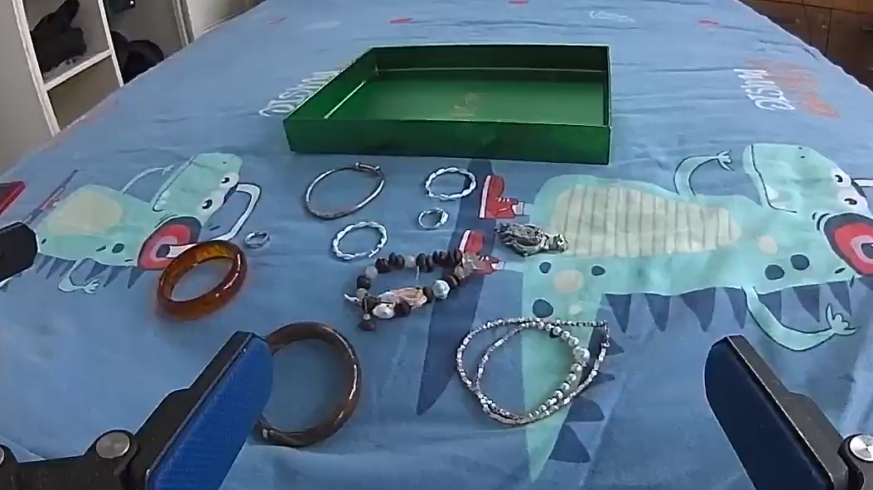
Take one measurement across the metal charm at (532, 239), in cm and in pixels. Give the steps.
Real size ≈ 4.6 cm
Edge pixels: (499, 238), (567, 242)
Size in the image = sqrt((567 - 499)^2 + (242 - 238)^2) = 68 px
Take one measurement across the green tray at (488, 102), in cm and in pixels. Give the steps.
Real size ≈ 31.3 cm
Edge pixels: (313, 94), (609, 105)
Size in the image = sqrt((609 - 313)^2 + (105 - 94)^2) = 296 px
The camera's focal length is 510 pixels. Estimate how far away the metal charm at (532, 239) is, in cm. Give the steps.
Distance = focal length * real size / size in the image = 510 * 4.6 / 68 = 34.5 cm
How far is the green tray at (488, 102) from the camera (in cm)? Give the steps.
Distance = focal length * real size / size in the image = 510 * 31.3 / 296 = 53.9 cm
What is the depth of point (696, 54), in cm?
66.5
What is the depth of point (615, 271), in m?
0.310
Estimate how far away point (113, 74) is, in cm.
128.1
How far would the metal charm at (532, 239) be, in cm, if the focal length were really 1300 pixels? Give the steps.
Distance = focal length * real size / size in the image = 1300 * 4.6 / 68 = 87.9 cm
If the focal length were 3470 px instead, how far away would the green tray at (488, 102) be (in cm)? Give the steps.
Distance = focal length * real size / size in the image = 3470 * 31.3 / 296 = 366.9 cm
